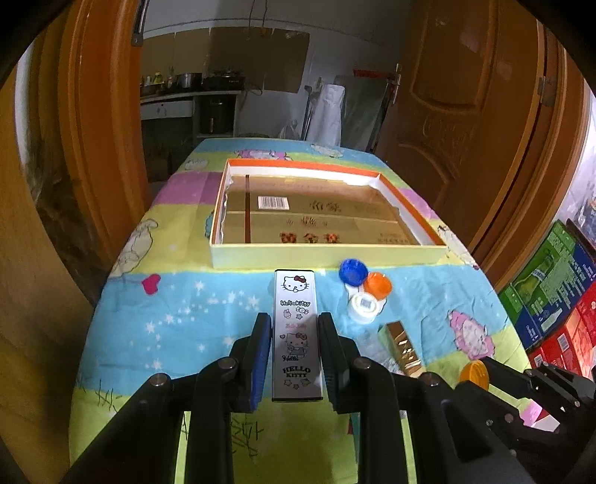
Q: Would you say the spot at column 367, row 393 or the spot at column 325, row 343 is farther from the camera?
A: The spot at column 325, row 343
Q: Would you say the spot at column 402, row 202 or the spot at column 241, row 84 is farther from the camera?
A: The spot at column 241, row 84
Q: Would you say the spot at column 290, row 345 or the spot at column 431, row 122 is farther from the camera?
A: The spot at column 431, row 122
Q: Please report the distance between the lens and the spot at column 217, row 232.
A: 24.0 centimeters
Q: Work out how far the spot at column 431, row 122 is from the spot at column 241, row 84.
A: 129.7 centimeters
Q: How much is the distance from the spot at column 402, row 202 to the spot at column 217, row 232?
A: 30.6 centimeters
